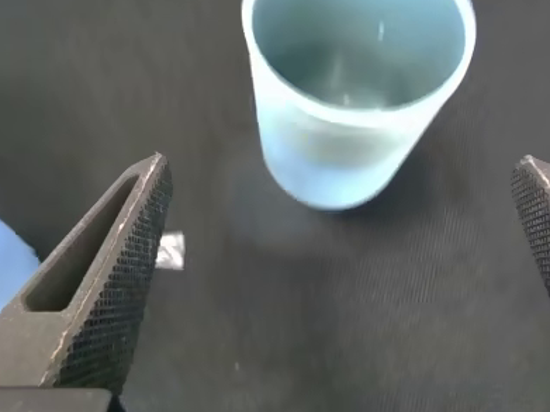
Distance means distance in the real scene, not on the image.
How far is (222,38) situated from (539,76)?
172mm

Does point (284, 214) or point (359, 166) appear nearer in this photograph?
point (359, 166)

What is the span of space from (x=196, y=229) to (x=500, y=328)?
14.2 centimetres

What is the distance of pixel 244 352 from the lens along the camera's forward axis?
0.195 m

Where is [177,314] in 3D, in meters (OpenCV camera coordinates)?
(-0.042, 0.047, 0.200)

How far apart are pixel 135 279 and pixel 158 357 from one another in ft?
0.364

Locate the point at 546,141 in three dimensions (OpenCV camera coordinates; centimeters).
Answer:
(13.9, -3.3, 22.3)

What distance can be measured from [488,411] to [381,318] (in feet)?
0.187

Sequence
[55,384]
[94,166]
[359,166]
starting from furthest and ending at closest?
1. [94,166]
2. [359,166]
3. [55,384]

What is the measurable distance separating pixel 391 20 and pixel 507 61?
117 millimetres

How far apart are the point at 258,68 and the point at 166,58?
0.133m

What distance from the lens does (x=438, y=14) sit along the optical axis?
138 mm

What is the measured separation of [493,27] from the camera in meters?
0.244

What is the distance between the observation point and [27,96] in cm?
23.2

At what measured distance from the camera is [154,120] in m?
0.228

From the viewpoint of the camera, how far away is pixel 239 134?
8.85 inches

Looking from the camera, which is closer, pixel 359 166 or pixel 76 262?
pixel 76 262

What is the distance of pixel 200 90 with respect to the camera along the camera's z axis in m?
0.233

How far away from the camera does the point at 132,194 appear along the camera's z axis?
4.13 inches

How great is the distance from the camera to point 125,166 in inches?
8.67

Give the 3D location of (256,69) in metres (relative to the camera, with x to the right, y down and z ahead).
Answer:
(-0.005, -0.038, 0.126)

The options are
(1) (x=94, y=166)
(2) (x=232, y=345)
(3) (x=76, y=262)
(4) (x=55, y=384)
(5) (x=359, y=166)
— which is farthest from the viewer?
(1) (x=94, y=166)

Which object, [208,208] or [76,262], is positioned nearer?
[76,262]
